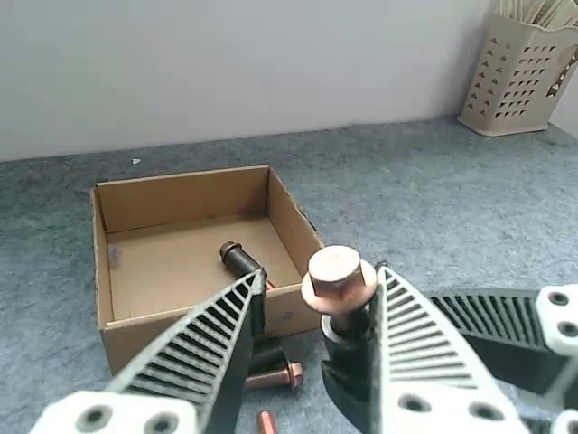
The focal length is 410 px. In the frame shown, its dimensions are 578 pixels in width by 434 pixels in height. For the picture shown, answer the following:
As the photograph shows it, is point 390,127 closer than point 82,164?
No

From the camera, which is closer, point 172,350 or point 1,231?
point 172,350

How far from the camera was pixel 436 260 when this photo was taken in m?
0.380

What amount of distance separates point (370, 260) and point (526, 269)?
14.9 cm

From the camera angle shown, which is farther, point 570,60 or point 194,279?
point 570,60

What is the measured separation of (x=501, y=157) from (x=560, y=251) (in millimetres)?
190

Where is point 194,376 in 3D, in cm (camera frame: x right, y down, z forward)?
(-2.0, 3.4, 8.7)

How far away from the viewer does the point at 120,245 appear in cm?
34.7

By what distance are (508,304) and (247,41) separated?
0.405 meters

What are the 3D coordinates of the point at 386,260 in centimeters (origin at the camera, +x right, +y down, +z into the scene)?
(8.8, 3.9, 37.2)

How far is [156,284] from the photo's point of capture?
320 mm

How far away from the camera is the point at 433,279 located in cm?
35.9

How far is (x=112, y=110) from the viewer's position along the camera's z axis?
1.453 feet

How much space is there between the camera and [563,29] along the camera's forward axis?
524mm

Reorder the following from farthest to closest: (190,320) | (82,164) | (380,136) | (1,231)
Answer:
(380,136), (82,164), (1,231), (190,320)

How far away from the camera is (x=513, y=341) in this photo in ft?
0.406

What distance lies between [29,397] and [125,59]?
1.046 ft

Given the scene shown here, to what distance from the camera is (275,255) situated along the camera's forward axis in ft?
1.184

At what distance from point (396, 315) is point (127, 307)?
0.249 metres

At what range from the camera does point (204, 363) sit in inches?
3.63

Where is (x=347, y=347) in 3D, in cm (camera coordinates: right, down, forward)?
(1.7, 3.9, 12.1)

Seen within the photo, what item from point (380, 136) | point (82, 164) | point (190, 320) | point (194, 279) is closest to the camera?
point (190, 320)

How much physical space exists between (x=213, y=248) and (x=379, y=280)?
0.258 m
